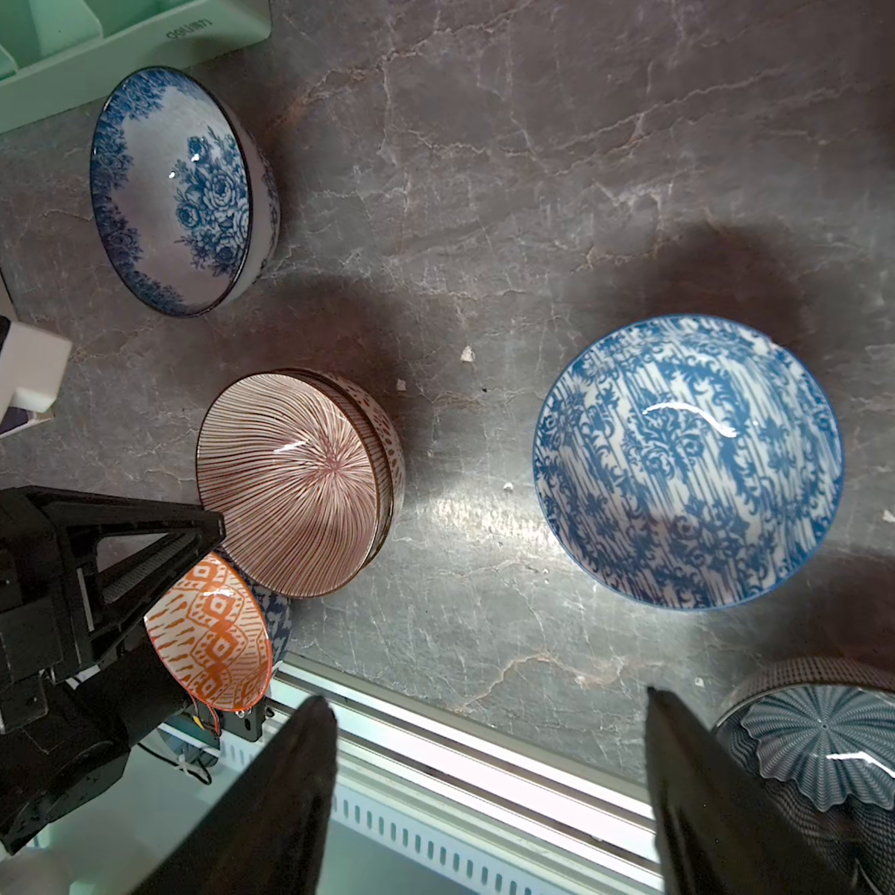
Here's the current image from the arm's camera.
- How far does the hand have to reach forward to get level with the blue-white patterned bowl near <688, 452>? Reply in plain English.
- Counting only the direction the gripper points, the blue-white patterned bowl near <688, 452> is ahead of the jaw tips by 15.7 centimeters.
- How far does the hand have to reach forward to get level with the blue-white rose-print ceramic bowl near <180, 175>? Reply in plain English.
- Counting only the direction the gripper points, the blue-white rose-print ceramic bowl near <180, 175> is ahead of the jaw tips by 28.0 centimeters.
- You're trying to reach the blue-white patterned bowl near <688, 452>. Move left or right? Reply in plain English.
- Compared with the jaws, the blue-white patterned bowl near <688, 452> is off to the right.
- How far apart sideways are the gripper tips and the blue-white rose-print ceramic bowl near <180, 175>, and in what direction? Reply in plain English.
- The left/right displacement of the blue-white rose-print ceramic bowl near <180, 175> relative to the tool tip is 18.9 centimeters to the left.
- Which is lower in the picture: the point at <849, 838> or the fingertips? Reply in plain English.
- In the picture, the point at <849, 838> appears lower than the fingertips.
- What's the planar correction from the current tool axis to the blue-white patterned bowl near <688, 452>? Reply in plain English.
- To line the gripper up with the blue-white patterned bowl near <688, 452> in its own frame, it should move 10.0 centimeters to the right and 2.9 centimeters down.
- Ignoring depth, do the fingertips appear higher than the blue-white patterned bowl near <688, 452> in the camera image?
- No.
